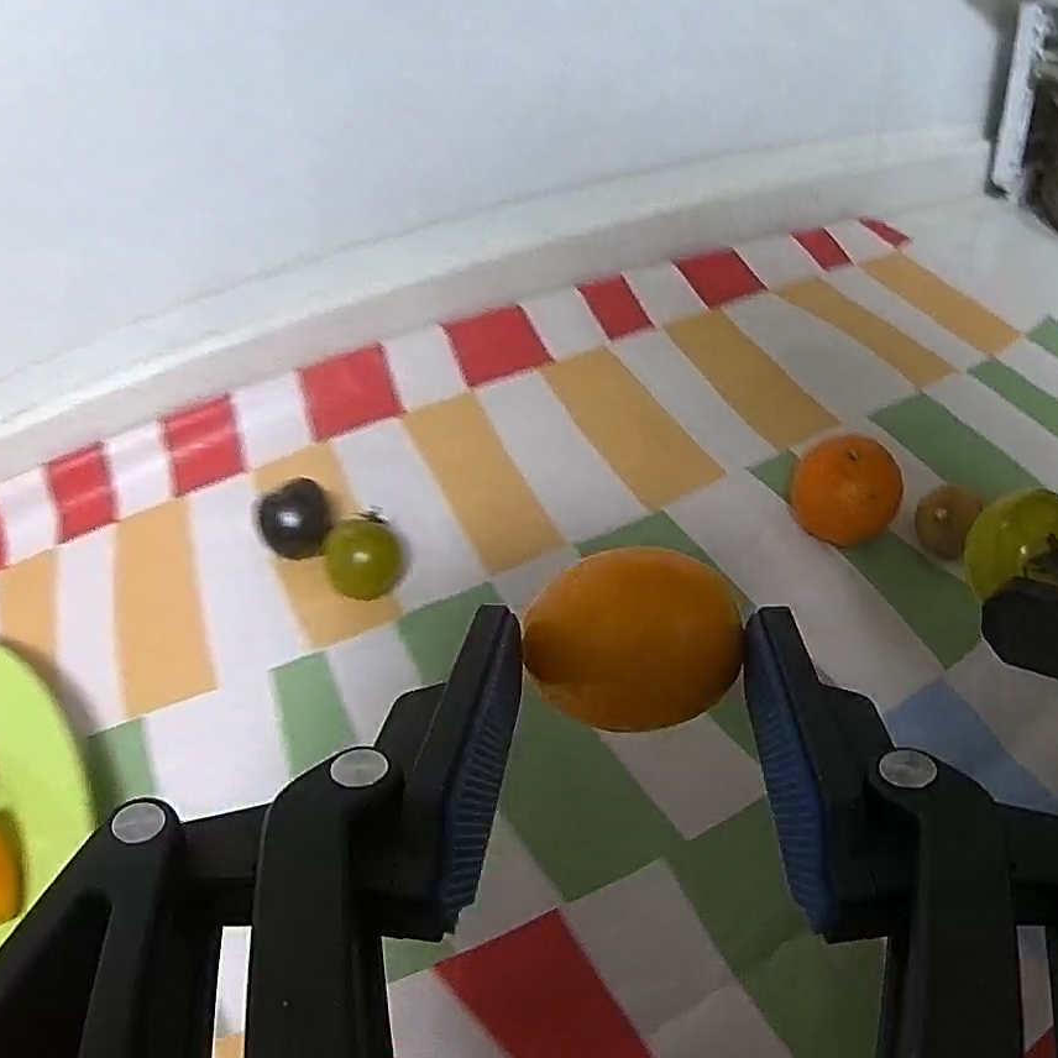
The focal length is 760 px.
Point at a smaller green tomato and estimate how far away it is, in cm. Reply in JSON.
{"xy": [1035, 534], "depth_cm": 14.2}
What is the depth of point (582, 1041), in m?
0.143
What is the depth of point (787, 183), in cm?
44.3
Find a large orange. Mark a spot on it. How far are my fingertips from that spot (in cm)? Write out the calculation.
Where the fingertips would meet: pixel (630, 632), depth ≈ 13.1 cm
Large orange: pixel (637, 634), depth ≈ 11.4 cm
Forward = object depth - fingertip depth = 11.4 - 13.1 = -1.7 cm
Right of the fingertips ≈ 0.1 cm
Down from the fingertips ≈ -0.4 cm
Distance = √(forward² + right² + down²) = √((-1.7)² + 0.1² + (-0.4)²) = 1.7 cm
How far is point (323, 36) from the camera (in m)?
0.270
